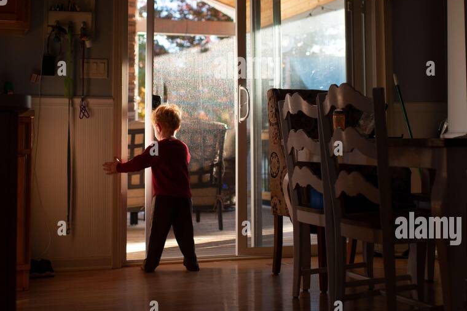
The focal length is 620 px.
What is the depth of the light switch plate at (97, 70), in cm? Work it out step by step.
Edges: (83, 69), (108, 69)
True size ~ 16.0 cm
Size in the image = 108 - 83 = 25 px
Depth = focal length * true size / size in the image = 620 * 16.0 / 25 = 396.8 cm
